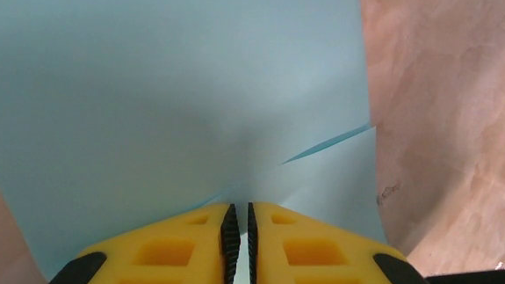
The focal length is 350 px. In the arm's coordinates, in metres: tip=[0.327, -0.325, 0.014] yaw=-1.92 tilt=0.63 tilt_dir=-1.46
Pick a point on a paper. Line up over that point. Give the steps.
Paper: pixel (162, 10)
Spot straight below the gripper: (238, 218)
Error right in the image ≈ -0.020 m
Error up in the image ≈ 0.054 m
Image right, in the arm's axes = (cos(yaw), sin(yaw)) = (cos(-1.92), sin(-1.92)) = (-0.342, -0.940)
Image up, in the arm's axes = (-sin(yaw), cos(yaw)) = (0.940, -0.342)
Move = error right × image right + error up × image up = -0.020 × (-0.342, -0.940) + 0.054 × (0.940, -0.342) = (0.058, 0.000) m
Goal = tip + move = (0.327, -0.325) + (0.058, 0.000) = (0.385, -0.325) m
Distance to move = √(0.058² + 0.000²) = 0.058 m
Already lined up (within 0.02 m)? 0.058 ≥ 0.02, so no
